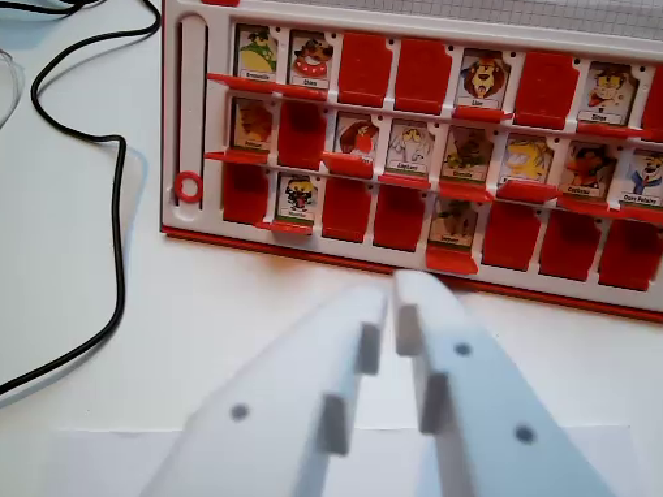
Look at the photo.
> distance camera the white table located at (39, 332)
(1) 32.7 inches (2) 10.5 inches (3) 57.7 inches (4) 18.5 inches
(2) 10.5 inches
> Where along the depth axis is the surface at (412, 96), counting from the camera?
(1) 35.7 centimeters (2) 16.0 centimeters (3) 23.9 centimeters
(3) 23.9 centimeters
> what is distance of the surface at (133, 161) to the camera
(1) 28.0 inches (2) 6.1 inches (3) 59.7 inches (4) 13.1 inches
(4) 13.1 inches
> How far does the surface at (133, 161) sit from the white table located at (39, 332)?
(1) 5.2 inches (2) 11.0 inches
(1) 5.2 inches
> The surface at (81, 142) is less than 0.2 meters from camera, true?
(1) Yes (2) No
(2) No
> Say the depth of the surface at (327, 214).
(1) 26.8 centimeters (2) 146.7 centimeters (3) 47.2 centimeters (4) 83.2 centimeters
(1) 26.8 centimeters
